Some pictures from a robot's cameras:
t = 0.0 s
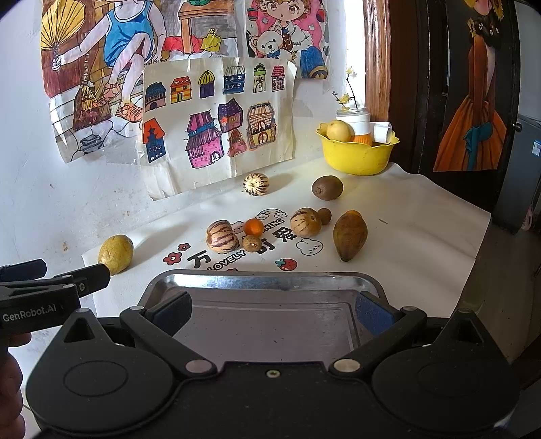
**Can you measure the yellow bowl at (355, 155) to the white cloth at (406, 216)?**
about 0.182 meters

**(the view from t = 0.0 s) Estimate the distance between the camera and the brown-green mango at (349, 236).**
about 0.350 meters

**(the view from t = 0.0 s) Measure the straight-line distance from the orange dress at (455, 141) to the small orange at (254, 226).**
about 0.916 meters

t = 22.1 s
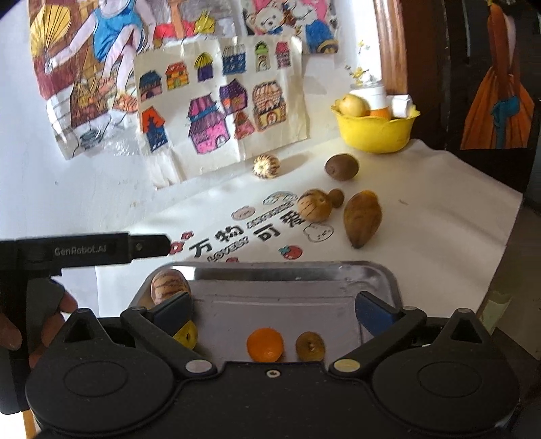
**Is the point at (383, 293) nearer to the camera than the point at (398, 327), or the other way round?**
the point at (398, 327)

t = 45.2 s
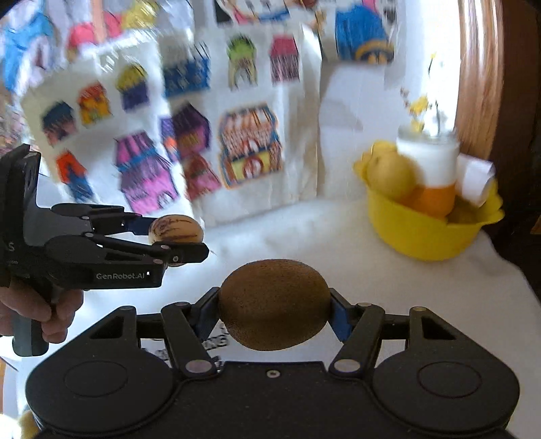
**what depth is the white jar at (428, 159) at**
about 0.234 meters

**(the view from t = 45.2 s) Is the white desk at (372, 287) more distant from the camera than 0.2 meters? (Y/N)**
Y

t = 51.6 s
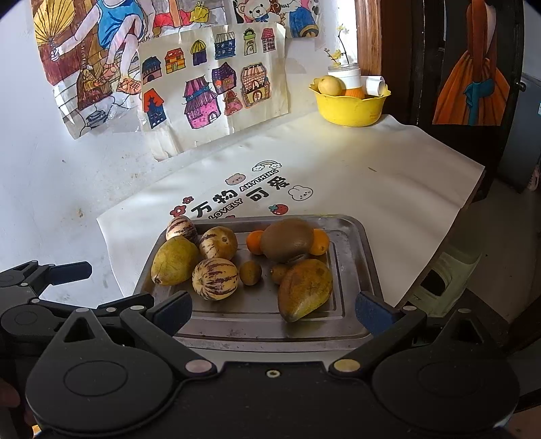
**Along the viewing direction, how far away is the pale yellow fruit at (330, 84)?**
about 0.491 meters

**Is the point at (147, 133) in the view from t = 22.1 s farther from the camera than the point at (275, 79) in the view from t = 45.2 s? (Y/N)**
Y

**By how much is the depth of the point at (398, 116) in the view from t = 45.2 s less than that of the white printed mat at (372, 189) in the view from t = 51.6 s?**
0.085 meters

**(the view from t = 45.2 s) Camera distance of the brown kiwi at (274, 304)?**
about 0.109 meters

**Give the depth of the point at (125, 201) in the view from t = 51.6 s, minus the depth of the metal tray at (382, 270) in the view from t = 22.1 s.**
0.206 meters

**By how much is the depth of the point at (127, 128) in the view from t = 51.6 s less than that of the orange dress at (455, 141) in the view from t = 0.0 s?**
0.363 meters

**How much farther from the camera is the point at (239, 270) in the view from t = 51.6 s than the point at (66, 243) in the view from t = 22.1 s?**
0.194 meters

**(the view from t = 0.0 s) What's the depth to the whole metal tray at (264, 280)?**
about 0.326 meters

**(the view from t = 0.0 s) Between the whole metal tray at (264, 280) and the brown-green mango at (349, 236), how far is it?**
about 0.135 meters

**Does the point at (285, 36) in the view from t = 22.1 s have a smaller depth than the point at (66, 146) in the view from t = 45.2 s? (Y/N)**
N

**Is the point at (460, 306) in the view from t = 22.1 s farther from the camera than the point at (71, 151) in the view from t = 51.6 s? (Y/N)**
N

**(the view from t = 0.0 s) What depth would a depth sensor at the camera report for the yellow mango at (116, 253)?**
about 0.331 meters

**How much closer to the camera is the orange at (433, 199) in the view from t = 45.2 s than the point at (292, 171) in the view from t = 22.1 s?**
0.258 meters

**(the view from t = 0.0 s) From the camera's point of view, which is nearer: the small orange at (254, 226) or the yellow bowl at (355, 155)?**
the small orange

